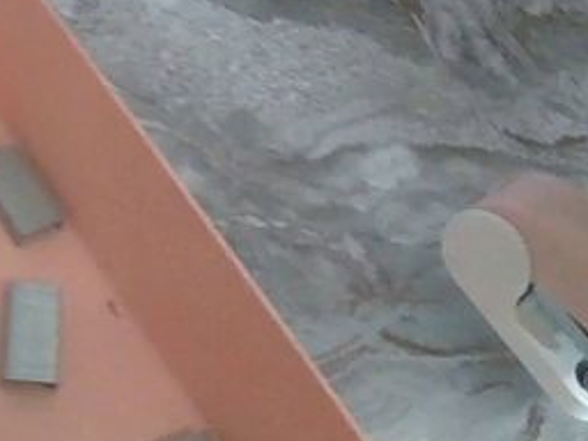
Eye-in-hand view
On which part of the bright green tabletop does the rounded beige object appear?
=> The surface is not bright green but grey and marbled, and the rounded beige object appears at the right side of the view.
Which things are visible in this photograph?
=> An orange-pink tray holding small grey metallic strips that resemble staples, a pink and beige object with a rounded end, and a grey marbled surface are visible.
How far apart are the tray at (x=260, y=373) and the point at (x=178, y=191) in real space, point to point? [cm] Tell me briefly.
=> Somewhere around 4.4 centimeters.
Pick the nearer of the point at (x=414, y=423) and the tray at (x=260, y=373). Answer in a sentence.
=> I'd say the tray at (x=260, y=373).
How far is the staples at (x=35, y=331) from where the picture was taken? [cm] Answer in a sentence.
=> It's 21.0 centimeters away.
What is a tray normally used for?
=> Holding or carrying items
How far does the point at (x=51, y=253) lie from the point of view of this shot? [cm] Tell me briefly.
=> 22.7 centimeters or so.
